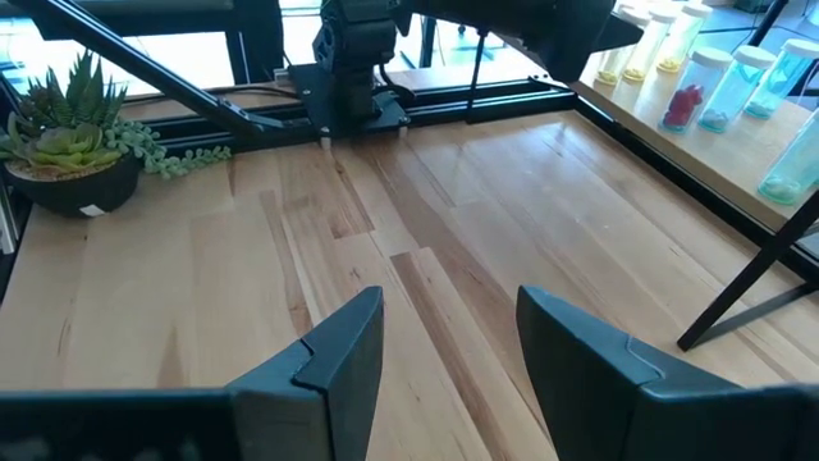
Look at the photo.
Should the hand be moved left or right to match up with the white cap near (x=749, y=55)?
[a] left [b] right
b
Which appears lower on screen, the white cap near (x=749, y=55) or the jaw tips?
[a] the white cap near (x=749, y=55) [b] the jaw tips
b
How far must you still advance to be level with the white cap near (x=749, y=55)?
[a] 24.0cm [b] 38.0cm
a
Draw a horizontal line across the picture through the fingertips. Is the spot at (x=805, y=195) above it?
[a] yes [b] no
a
